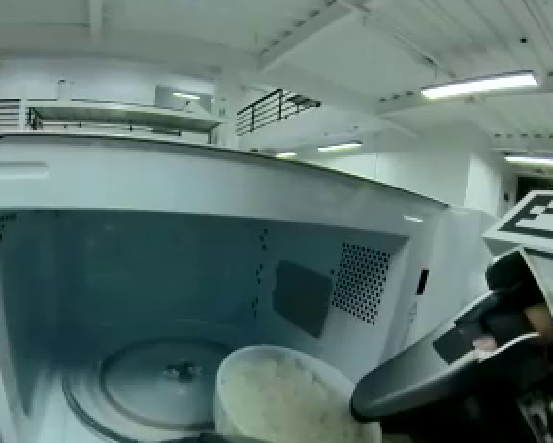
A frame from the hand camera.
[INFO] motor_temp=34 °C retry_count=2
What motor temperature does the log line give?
The log line gives a motor temperature of 34 °C.
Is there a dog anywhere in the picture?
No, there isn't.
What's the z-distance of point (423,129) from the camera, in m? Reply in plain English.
5.21 m, roughly.
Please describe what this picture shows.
A gripper is next to a bowl of what looks like white rice at the opening of a microwave, in a large white room with ceiling lights.
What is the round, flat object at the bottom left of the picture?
A glass microwave turntable
